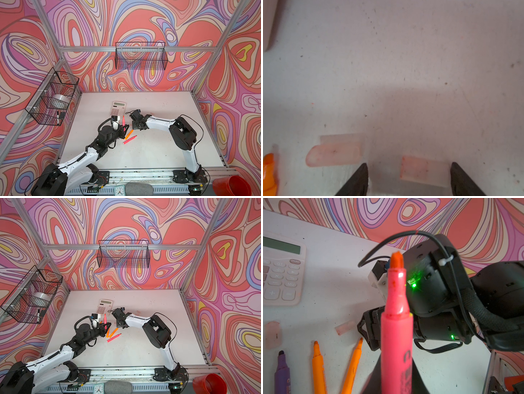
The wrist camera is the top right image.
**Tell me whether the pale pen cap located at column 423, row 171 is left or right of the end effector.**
right

